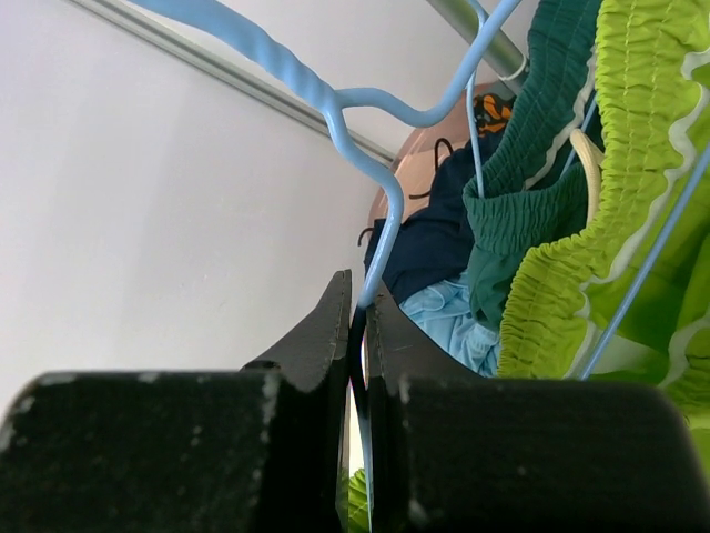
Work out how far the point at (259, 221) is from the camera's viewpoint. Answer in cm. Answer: approx. 82.6 cm
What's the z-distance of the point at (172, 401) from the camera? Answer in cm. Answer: approx. 3.9 cm
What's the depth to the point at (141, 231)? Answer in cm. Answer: approx. 69.8 cm
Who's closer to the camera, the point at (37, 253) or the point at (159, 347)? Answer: the point at (37, 253)
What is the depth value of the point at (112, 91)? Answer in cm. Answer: approx. 67.0 cm
